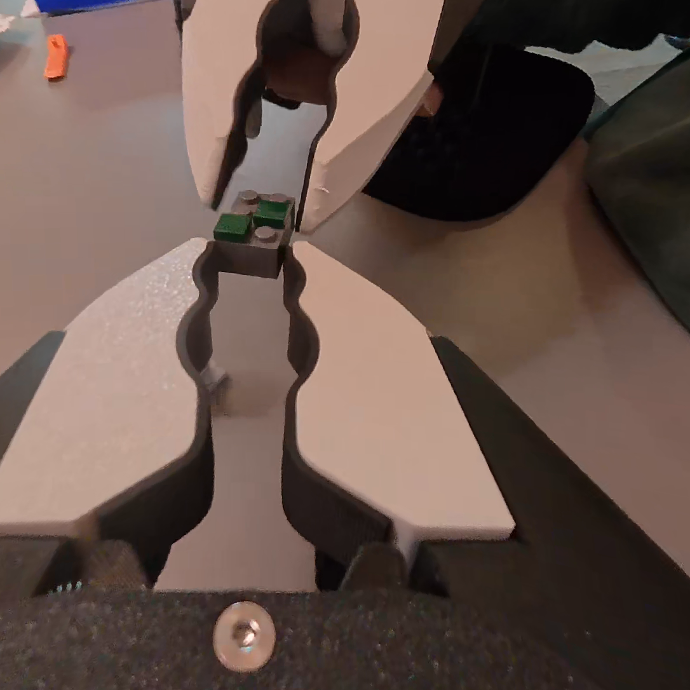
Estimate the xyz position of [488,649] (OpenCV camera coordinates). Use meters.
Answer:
(0.012, 0.028, 0.056)

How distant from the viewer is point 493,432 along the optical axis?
0.083 meters

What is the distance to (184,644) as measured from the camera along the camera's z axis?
0.050 metres

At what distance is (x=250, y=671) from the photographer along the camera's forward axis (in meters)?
0.050

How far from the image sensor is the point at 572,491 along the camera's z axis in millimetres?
77

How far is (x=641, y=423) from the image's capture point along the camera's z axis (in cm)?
23.0

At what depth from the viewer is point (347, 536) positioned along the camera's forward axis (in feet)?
0.241

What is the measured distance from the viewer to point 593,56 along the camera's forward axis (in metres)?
0.422

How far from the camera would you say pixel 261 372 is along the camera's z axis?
0.761ft

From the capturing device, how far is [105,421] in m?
0.072
